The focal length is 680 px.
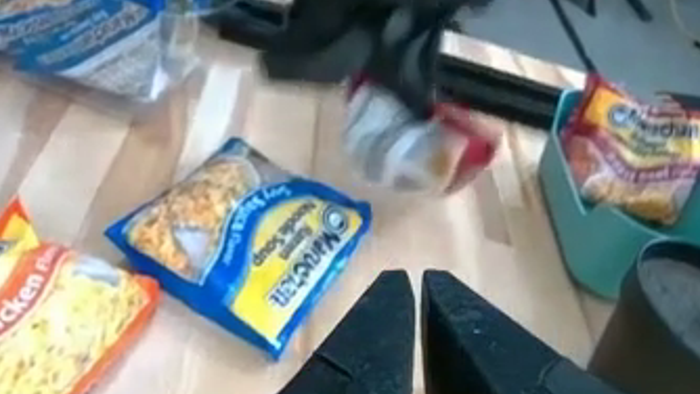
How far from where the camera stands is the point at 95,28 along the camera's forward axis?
1.522ft

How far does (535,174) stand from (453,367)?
58.7cm

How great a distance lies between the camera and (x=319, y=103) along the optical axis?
2.030 feet

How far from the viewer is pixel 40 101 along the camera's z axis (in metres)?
0.498

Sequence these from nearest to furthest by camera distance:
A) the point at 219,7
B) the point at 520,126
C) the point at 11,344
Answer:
the point at 11,344 → the point at 219,7 → the point at 520,126

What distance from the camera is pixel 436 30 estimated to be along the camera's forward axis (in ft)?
1.321

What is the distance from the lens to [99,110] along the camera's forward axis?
0.512 metres

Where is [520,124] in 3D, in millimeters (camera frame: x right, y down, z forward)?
(179, -76, 714)

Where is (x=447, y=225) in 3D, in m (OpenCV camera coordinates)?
(0.076, 0.022, 0.535)

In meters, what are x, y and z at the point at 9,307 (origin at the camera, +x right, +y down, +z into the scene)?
(-0.154, 0.050, 0.313)

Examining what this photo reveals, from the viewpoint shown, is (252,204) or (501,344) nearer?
(501,344)

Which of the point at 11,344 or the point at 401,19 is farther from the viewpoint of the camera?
the point at 401,19

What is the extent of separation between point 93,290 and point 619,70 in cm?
334.9

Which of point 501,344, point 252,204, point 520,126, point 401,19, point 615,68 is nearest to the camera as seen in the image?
point 501,344

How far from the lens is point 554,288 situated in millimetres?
515

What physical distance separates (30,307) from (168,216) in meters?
0.104

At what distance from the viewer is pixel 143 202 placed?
45.2cm

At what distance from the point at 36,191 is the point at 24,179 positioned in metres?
0.014

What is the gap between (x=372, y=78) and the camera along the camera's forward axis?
423 mm

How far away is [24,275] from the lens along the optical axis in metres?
0.325

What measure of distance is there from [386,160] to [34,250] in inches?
8.52

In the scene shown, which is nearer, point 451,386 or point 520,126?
point 451,386

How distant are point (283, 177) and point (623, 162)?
312 millimetres
